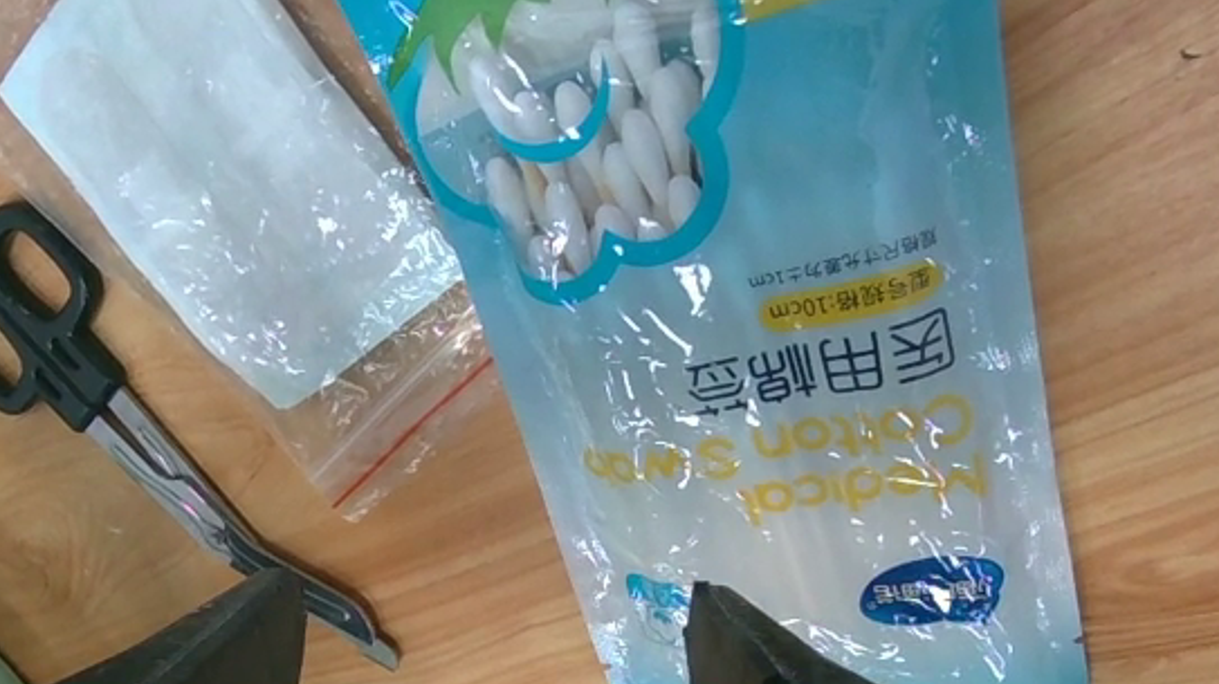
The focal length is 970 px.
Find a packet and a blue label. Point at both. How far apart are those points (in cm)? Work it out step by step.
Packet: pixel (708, 119), depth ≈ 14.2 cm
Blue label: pixel (932, 590), depth ≈ 17.0 cm
Gap across the image ≈ 8.6 cm
Depth gap = 17.0 − 14.2 = 2.8 cm
Distance = √(gap across the image² + depth gap²) = √(8.6² + 2.8²) = 9.0 cm
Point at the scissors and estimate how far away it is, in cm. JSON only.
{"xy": [72, 377], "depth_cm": 23.6}
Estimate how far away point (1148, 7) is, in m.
0.127
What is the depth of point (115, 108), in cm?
19.0
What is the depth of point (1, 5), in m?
0.195
